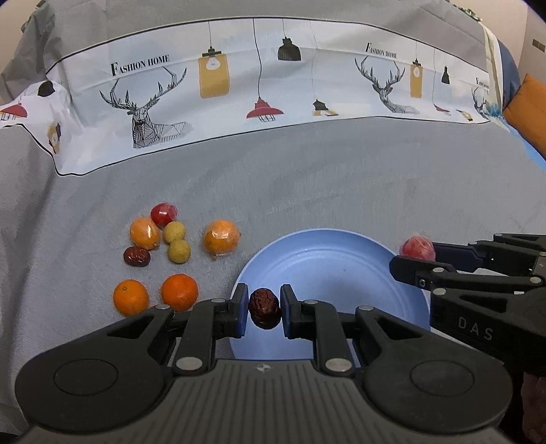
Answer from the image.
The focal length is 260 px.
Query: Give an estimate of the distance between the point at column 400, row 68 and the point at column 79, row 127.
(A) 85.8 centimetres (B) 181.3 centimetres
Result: (A) 85.8 centimetres
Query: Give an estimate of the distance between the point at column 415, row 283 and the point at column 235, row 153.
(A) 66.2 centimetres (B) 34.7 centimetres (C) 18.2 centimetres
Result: (B) 34.7 centimetres
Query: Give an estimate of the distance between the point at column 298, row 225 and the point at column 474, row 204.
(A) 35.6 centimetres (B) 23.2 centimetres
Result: (A) 35.6 centimetres
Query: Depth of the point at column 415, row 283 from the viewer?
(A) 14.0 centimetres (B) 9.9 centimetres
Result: (A) 14.0 centimetres
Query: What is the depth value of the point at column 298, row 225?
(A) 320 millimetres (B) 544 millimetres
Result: (A) 320 millimetres
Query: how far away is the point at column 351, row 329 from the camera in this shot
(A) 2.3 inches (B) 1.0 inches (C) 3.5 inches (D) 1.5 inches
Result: (C) 3.5 inches
